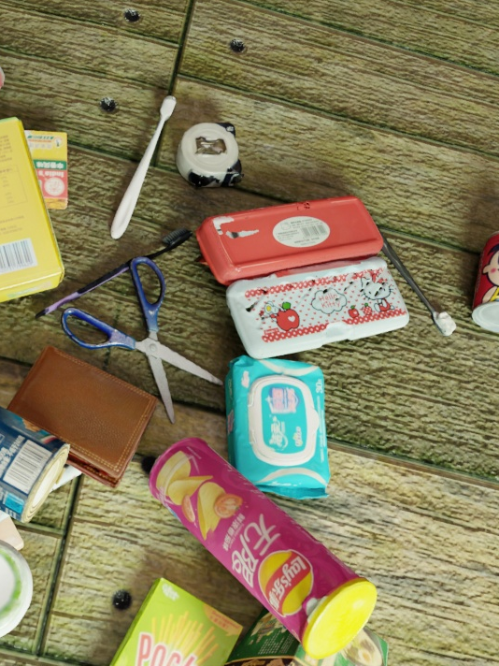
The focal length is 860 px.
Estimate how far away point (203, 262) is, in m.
0.860
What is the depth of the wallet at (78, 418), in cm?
78.5
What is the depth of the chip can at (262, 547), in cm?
70.9
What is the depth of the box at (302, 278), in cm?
86.0
